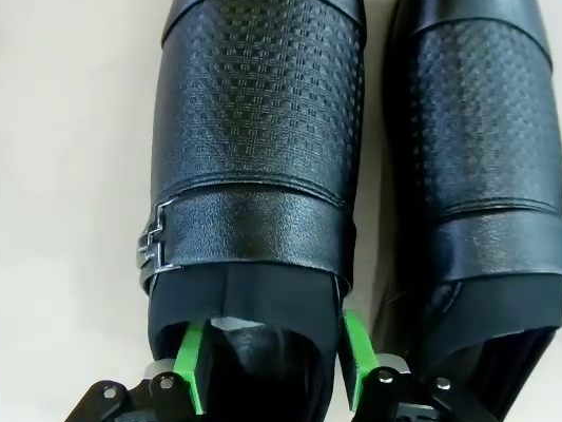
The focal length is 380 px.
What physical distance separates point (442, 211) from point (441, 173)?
0.045 ft

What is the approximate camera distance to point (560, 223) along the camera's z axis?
0.11 meters

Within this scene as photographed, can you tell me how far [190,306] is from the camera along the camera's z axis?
4.12 inches

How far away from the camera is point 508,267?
0.347ft

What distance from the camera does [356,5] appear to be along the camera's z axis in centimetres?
12.8

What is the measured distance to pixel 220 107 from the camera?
113mm

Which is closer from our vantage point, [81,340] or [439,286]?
[439,286]

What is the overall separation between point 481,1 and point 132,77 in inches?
6.37

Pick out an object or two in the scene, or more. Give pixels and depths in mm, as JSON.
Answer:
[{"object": "nearer-to-middle shoe", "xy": [262, 121], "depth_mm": 111}]

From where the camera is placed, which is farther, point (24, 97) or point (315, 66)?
point (24, 97)

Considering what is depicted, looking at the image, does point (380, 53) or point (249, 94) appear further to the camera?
point (380, 53)

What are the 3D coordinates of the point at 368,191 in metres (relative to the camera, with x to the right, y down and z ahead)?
(0.044, -0.010, 0.191)

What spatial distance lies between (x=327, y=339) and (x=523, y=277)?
0.07 metres

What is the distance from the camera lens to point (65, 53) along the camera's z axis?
0.549 ft

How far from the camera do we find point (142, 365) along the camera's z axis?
23.6 centimetres

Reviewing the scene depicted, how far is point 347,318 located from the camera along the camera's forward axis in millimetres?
126

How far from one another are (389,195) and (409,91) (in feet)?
0.21

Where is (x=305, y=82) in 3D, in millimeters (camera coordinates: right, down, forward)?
(8, -40, 115)
